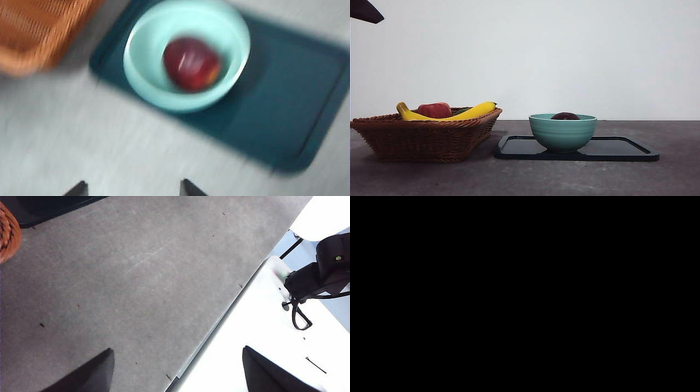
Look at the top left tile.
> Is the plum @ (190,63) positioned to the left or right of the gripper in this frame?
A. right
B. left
A
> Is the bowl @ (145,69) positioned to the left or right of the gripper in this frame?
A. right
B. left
A
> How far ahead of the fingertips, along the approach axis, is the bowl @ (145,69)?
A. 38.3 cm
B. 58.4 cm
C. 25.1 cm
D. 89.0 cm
C
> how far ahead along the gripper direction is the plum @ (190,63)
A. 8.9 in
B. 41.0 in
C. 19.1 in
A
